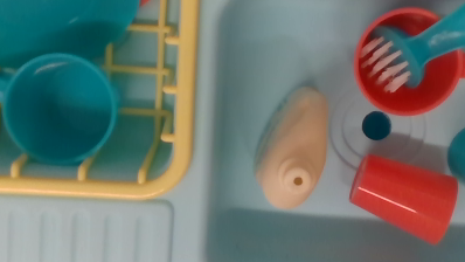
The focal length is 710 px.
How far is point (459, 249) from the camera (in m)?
0.437
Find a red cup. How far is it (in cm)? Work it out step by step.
Pixel: (405, 197)
Endpoints: (354, 181), (452, 213)
Apparent span = sqrt((452 - 354)^2 + (213 - 181)^2) = 103 px
True span: about 5.6 cm
Depth = focal length * true span / apparent span = 710 * 5.6 / 103 = 38.6 cm
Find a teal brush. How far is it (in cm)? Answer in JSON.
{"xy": [444, 35], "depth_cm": 37.6}
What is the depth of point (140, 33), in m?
0.417
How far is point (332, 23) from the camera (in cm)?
42.0
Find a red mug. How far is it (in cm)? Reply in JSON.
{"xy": [434, 91], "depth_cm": 39.5}
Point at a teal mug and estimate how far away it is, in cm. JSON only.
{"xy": [60, 108], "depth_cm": 41.4}
